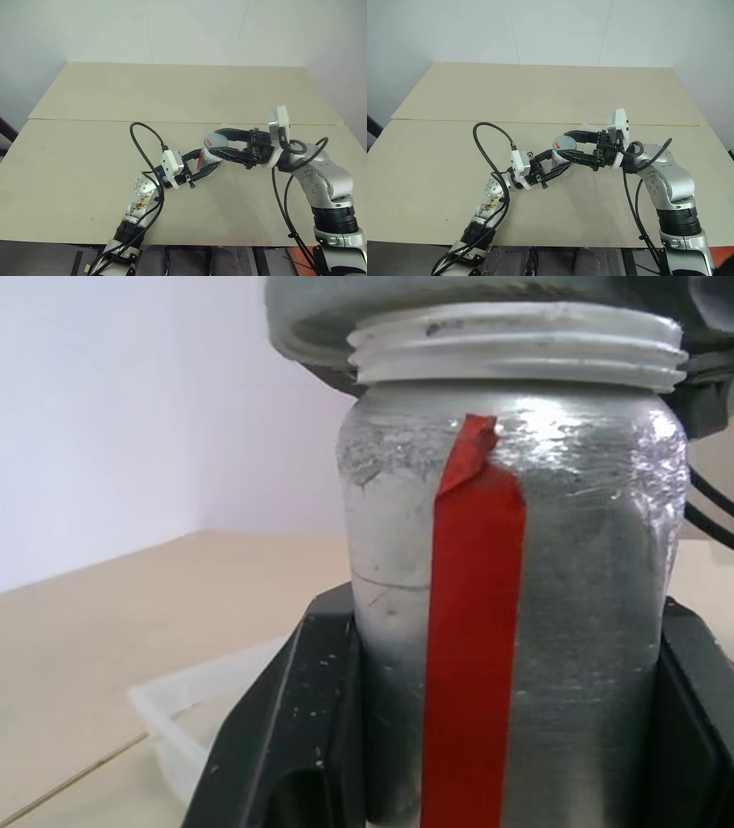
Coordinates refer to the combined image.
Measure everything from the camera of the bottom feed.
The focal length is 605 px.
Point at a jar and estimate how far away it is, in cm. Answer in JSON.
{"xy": [515, 637], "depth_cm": 6.3}
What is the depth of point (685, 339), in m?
0.066
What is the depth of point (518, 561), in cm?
6.1
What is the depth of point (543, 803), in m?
0.070
